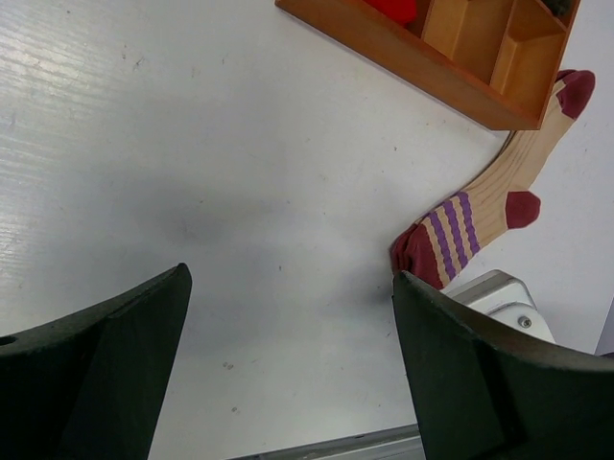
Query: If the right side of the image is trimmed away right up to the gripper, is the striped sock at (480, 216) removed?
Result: yes
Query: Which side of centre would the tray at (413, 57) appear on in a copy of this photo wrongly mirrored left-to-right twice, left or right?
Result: right
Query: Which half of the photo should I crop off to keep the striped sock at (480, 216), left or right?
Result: left
